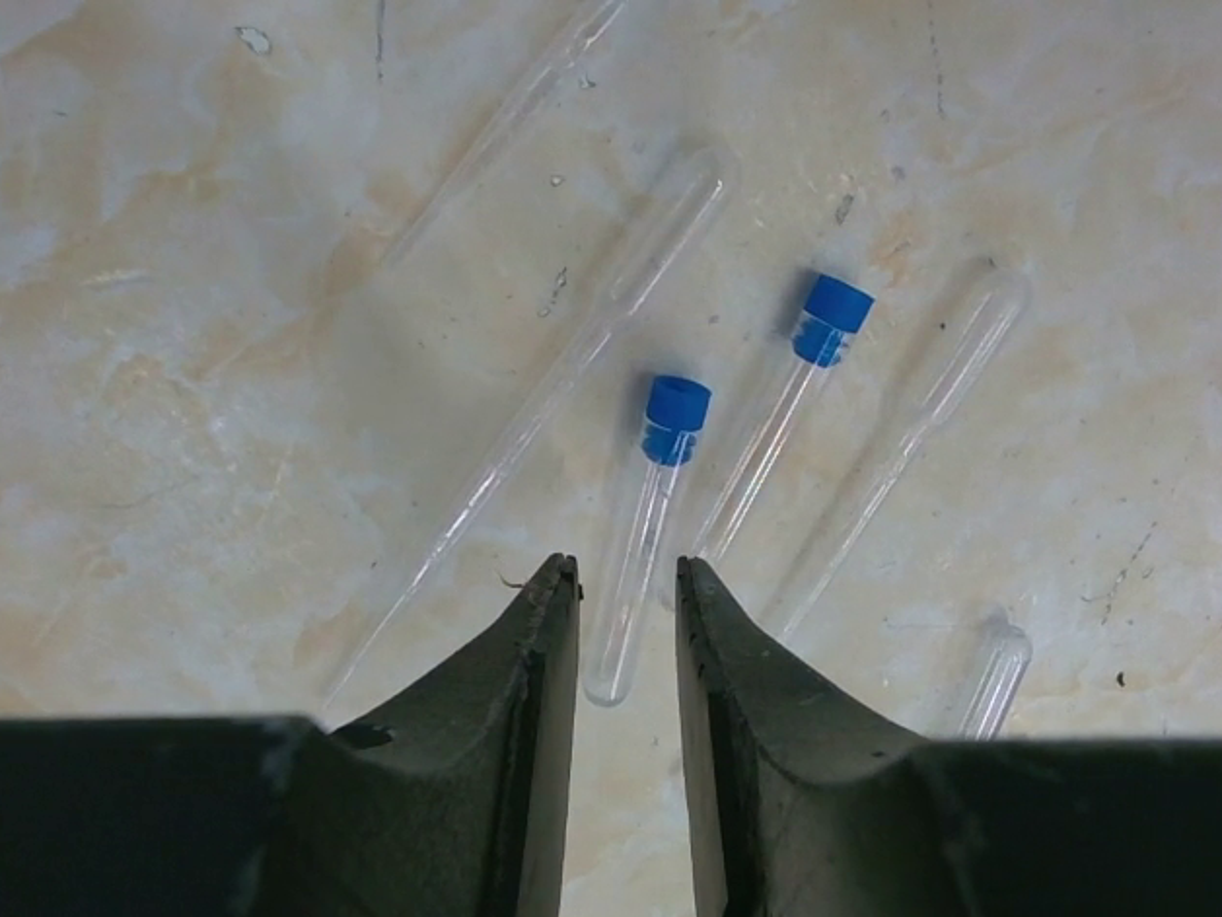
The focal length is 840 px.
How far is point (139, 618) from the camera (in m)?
0.19
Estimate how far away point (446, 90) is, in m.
0.15
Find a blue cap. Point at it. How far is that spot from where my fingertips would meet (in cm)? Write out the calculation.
Where the fingertips would meet: pixel (626, 577), depth ≈ 14.9 cm
Blue cap: pixel (678, 398), depth ≈ 17.8 cm
Ahead = object depth - fingertip depth = 17.8 - 14.9 = 2.9 cm
Right of the fingertips ≈ 1.1 cm
Down from the fingertips ≈ -3.4 cm
Distance = √(ahead² + right² + down²) = √(2.9² + 1.1² + (-3.4)²) = 4.6 cm
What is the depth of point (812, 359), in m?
0.18
